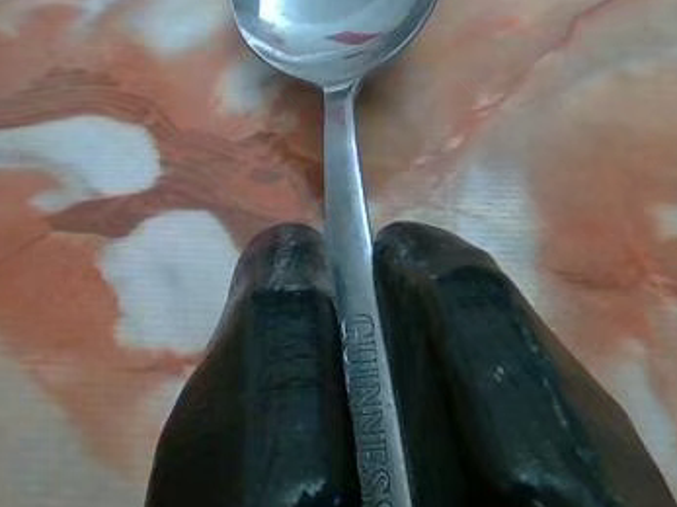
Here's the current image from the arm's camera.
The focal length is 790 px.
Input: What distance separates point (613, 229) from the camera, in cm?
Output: 13.4
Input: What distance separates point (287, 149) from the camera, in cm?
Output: 14.4
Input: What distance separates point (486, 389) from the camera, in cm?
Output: 6.7
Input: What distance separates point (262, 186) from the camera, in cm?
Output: 13.8
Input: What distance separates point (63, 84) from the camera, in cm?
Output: 15.7
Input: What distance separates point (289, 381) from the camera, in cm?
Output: 6.7
